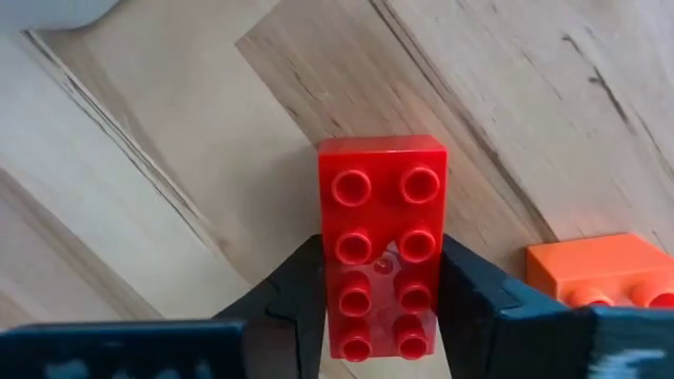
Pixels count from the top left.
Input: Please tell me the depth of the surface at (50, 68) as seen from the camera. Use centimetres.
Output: roughly 9.9 centimetres
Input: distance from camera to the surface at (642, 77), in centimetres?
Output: roughly 8.9 centimetres
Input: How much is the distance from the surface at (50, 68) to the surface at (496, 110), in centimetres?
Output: roughly 12.9 centimetres
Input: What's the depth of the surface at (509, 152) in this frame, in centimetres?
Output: roughly 9.8 centimetres
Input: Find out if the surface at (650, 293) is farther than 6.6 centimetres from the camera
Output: yes
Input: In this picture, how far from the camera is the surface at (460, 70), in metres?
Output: roughly 0.092 metres
